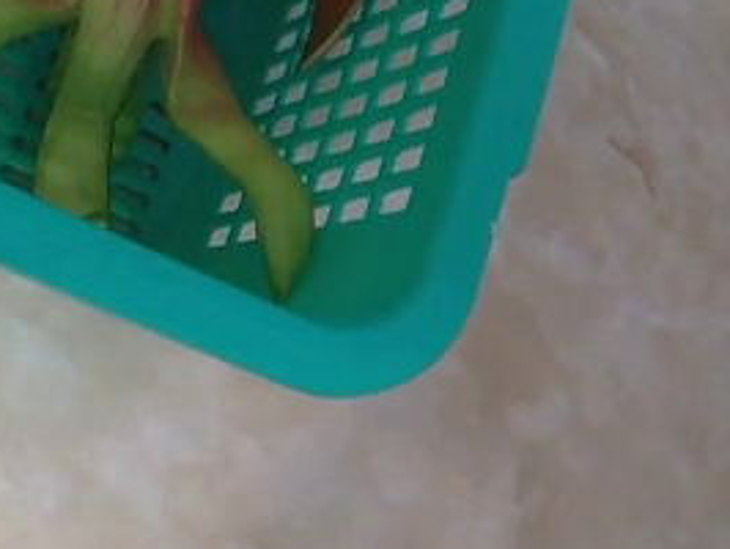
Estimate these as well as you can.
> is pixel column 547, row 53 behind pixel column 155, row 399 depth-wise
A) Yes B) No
B
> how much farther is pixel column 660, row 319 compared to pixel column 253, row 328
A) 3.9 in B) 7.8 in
B
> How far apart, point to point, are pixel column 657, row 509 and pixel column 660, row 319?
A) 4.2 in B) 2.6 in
B
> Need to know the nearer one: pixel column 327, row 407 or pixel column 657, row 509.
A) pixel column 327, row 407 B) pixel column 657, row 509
A
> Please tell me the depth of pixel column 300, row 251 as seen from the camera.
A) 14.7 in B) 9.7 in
B
